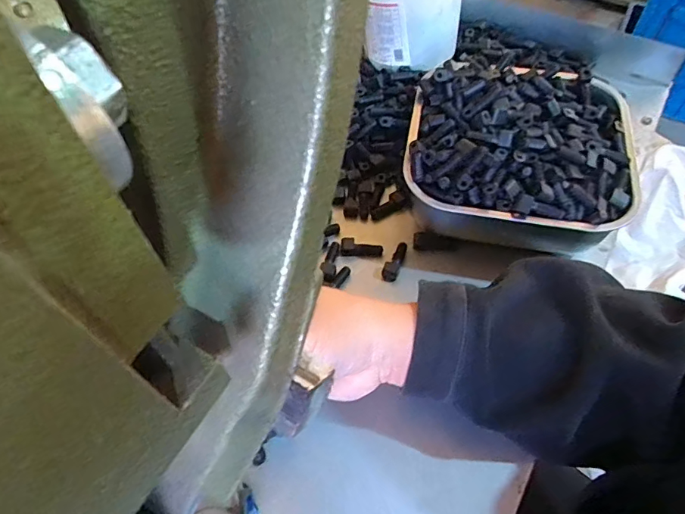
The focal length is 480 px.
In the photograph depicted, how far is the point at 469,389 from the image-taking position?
0.925 feet

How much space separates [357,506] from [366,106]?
367mm

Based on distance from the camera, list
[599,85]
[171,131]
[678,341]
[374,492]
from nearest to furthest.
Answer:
[171,131] < [678,341] < [374,492] < [599,85]

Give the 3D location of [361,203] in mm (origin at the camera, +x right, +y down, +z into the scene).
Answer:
(17, -49, 434)

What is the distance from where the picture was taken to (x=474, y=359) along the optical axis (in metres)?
0.274

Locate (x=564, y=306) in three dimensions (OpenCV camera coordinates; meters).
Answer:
(0.138, 0.031, 0.294)

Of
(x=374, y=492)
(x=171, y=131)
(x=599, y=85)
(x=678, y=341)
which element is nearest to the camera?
(x=171, y=131)

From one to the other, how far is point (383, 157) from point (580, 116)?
16.7 centimetres

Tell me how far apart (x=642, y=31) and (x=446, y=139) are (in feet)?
5.219

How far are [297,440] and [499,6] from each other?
1.748 ft

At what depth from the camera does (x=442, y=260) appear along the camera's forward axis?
0.412 metres

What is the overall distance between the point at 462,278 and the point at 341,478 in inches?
7.34

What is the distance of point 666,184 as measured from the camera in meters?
1.288

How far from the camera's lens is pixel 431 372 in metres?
0.283

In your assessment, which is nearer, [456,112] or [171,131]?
[171,131]

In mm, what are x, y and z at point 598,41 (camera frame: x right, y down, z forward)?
(282, -237, 529)

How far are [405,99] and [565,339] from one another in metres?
0.290

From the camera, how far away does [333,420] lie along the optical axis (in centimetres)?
32.9

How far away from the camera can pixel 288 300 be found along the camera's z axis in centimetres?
12.3

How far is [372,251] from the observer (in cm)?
40.6

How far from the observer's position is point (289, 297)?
4.84 inches

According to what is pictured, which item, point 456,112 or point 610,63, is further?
point 610,63

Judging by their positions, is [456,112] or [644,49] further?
[644,49]
